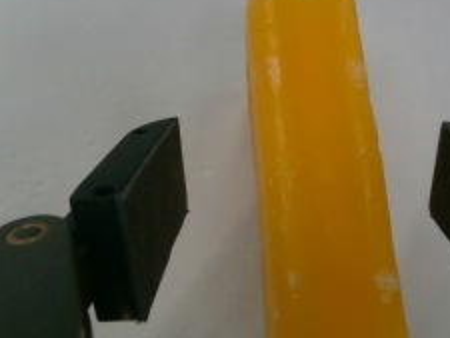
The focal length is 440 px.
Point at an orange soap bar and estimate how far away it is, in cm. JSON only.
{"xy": [335, 305], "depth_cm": 9.2}
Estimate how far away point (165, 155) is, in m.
0.096
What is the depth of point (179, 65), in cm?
17.9
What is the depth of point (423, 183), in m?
0.174
